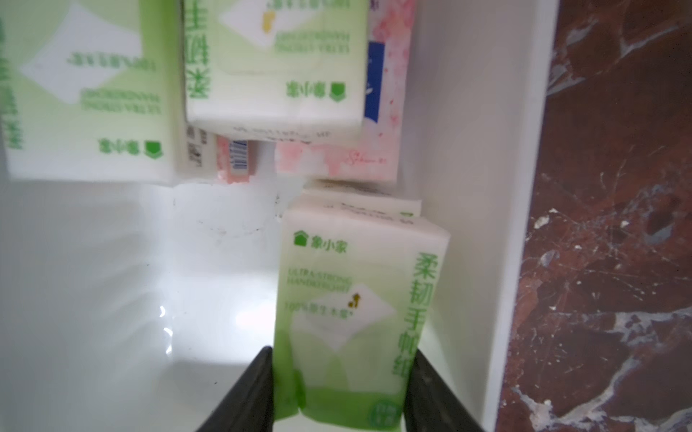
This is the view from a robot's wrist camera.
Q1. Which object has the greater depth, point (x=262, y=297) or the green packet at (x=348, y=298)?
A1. Point (x=262, y=297).

